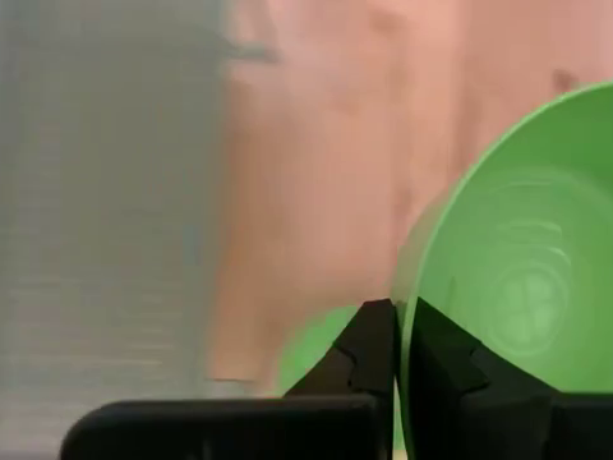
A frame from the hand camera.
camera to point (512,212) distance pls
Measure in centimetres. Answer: Depth: 12.2 cm.
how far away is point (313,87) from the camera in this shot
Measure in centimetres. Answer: I'd estimate 37.7 cm.
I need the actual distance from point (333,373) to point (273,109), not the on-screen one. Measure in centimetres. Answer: Looks like 34.2 cm.
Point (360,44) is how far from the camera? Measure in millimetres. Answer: The depth is 377 mm.
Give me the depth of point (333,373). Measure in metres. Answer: About 0.064 m from the camera.
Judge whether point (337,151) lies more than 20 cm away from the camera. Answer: yes
